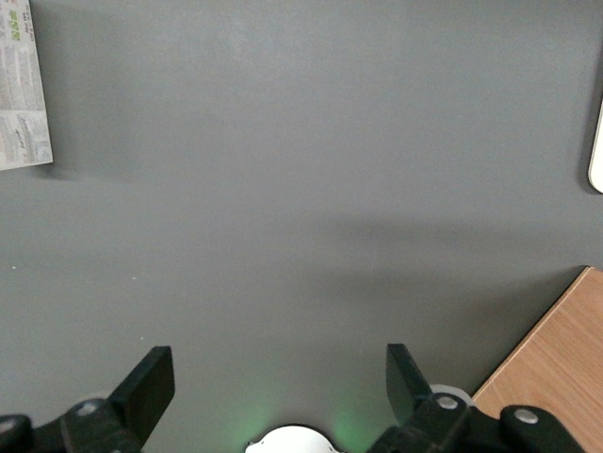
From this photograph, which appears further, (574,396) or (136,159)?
(136,159)

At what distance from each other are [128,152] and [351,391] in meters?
0.522

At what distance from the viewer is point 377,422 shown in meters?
0.639

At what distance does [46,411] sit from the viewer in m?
0.680

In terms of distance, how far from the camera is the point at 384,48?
1.537 ft

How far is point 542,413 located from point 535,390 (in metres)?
0.478

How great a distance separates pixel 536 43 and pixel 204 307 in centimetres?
59.5

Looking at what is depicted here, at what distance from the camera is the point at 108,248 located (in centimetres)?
57.4

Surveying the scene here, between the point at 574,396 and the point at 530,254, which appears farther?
the point at 530,254

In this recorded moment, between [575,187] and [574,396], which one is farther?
[575,187]

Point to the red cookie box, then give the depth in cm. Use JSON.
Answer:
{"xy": [21, 85], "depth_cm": 48.2}

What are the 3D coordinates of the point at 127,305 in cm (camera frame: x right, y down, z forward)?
(-29.2, 12.2, 60.2)

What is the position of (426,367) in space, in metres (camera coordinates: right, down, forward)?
(0.202, 0.225, 0.601)

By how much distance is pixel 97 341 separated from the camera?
0.626 metres

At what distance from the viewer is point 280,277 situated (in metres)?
0.570

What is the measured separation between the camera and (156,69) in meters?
0.492

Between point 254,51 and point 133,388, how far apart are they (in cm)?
46.3

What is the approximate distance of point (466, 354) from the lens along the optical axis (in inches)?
23.22
